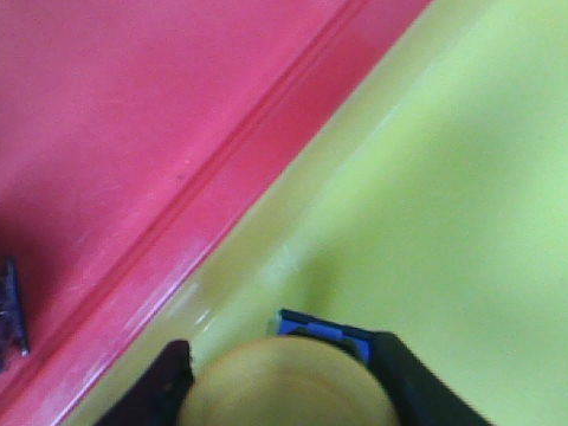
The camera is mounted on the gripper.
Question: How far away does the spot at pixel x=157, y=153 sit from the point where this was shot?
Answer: 18.8 cm

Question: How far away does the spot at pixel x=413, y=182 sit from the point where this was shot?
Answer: 18.7 cm

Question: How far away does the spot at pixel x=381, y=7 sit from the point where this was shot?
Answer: 16.0 cm

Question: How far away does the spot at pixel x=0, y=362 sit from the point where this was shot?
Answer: 17.1 cm

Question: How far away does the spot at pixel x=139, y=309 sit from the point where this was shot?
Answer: 15.7 cm

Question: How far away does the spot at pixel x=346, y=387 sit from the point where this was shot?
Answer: 9.0 cm

